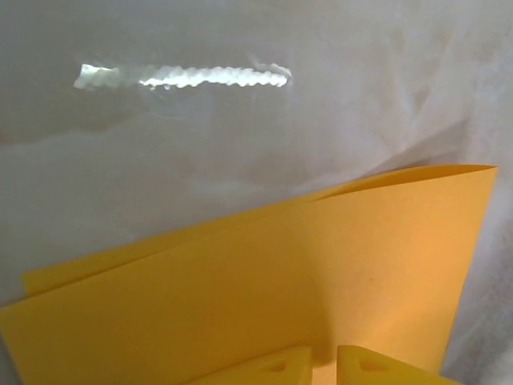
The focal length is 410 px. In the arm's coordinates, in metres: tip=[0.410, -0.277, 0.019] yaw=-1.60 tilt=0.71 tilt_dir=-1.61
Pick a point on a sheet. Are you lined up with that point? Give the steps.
Sheet: at (305, 263)
Spot straight below the gripper: (318, 360)
Gap right in the picture: about -0.004 m
Gap up in the picture: about 0.028 m
Picture right, in the arm's axes = (cos(yaw), sin(yaw)) = (cos(-1.60), sin(-1.60)) = (-0.029, -1.000)
Picture up, in the arm's axes = (-sin(yaw), cos(yaw)) = (1.000, -0.029)
Move = gap right * picture right + gap up * picture up = -0.004 * (-0.029, -1.000) + 0.028 * (1.000, -0.029) = (0.028, 0.003) m
Target = tip + move = (0.410, -0.277) + (0.028, 0.003) = (0.438, -0.274) m
Length of the move = sqrt(0.028^2 + 0.003^2) = 0.028 m
Lined up (within 0.02 m)? 0.028 >= 0.02, so no
